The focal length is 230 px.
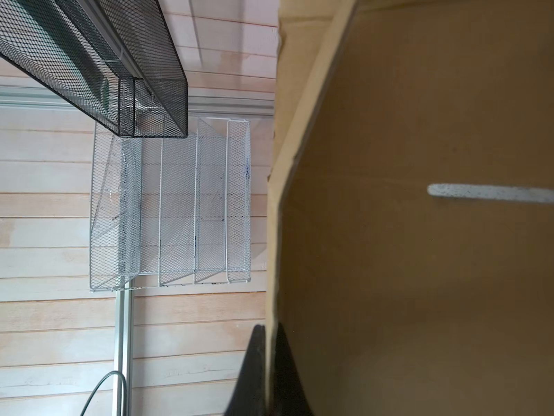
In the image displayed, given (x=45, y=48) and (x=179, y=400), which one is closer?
(x=45, y=48)

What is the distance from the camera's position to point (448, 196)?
0.456 ft

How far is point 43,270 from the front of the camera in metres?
0.53

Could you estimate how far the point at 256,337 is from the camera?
84 millimetres

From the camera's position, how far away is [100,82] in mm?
331

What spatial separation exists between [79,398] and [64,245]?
13.35 inches

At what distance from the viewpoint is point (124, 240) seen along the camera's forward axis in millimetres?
526

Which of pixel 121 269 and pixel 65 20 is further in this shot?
pixel 121 269

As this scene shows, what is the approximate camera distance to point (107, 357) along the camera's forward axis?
548 mm

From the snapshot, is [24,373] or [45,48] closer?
[45,48]

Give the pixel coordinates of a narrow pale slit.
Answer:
[501,194]

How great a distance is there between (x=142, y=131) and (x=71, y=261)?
14.51 inches

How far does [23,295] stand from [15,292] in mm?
19

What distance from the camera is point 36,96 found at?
20.10 inches

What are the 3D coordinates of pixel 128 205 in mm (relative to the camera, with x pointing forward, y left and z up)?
(530, 350, 7)

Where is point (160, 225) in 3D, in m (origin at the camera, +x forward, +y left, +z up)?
(0.558, 0.288, -0.041)

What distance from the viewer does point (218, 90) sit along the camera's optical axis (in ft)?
1.81

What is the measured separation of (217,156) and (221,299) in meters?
0.35
